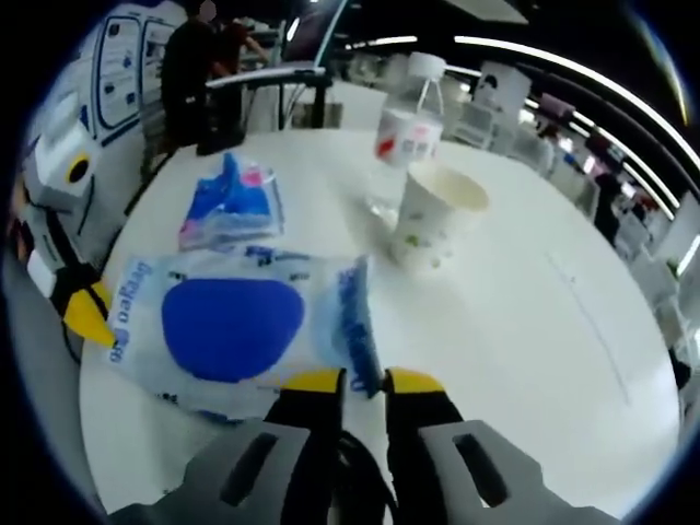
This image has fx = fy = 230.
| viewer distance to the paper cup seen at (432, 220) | 15.1 centimeters |
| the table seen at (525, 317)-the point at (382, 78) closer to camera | The table seen at (525, 317) |
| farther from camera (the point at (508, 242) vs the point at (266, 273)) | The point at (508, 242) |
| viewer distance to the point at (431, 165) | 17.7 centimeters |
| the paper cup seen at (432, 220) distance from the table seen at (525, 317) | 14.6 centimeters |
